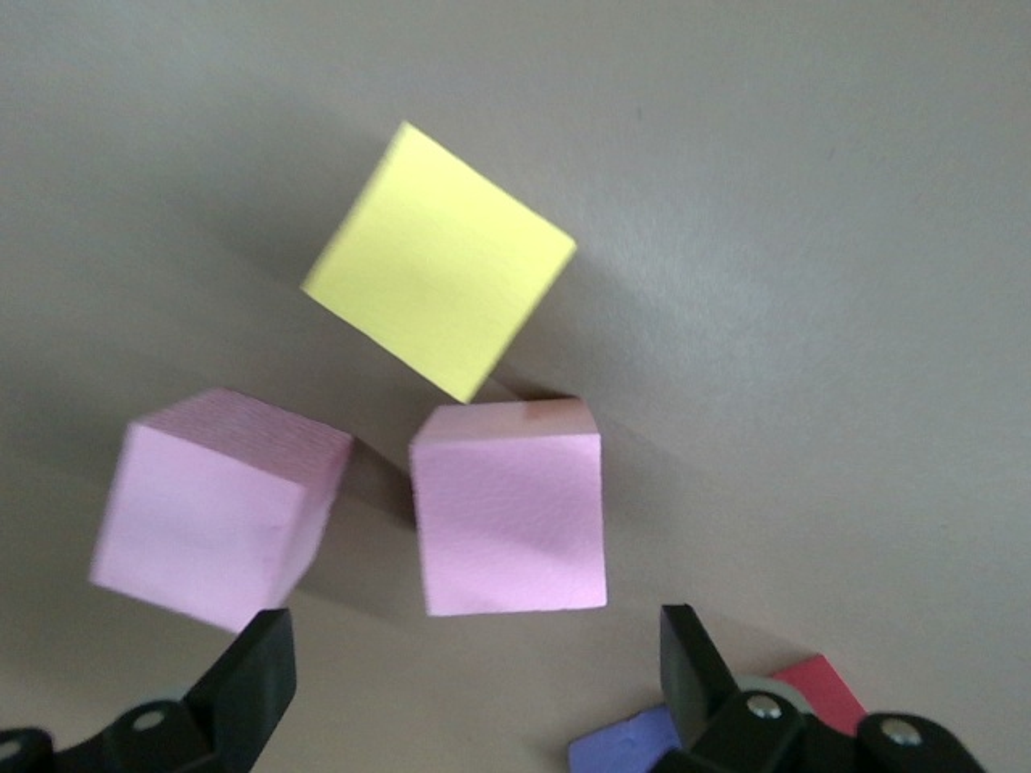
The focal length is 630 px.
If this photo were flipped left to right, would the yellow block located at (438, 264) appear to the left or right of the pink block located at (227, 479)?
left
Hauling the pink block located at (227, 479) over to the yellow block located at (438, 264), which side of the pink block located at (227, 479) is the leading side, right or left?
right
